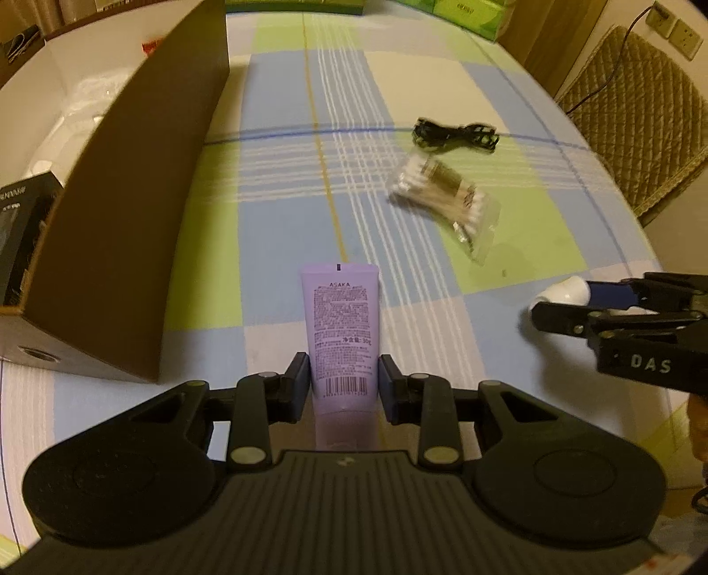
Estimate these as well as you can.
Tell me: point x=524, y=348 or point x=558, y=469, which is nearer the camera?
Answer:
The nearer to the camera, of point x=524, y=348 and point x=558, y=469, is point x=558, y=469.
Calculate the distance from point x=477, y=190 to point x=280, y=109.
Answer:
Measured in 3D, the distance from point x=477, y=190 to point x=280, y=109 is 0.199 m.
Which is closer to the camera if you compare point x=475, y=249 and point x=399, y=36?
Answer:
Of point x=475, y=249 and point x=399, y=36, the shallower in depth is point x=475, y=249.
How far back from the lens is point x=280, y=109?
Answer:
Point x=280, y=109 has a depth from the camera of 0.287 m.
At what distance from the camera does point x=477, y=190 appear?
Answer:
Point x=477, y=190 lies at roughly 0.240 m from the camera.
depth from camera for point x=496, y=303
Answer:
The distance between the lens and point x=496, y=303 is 0.221 m.
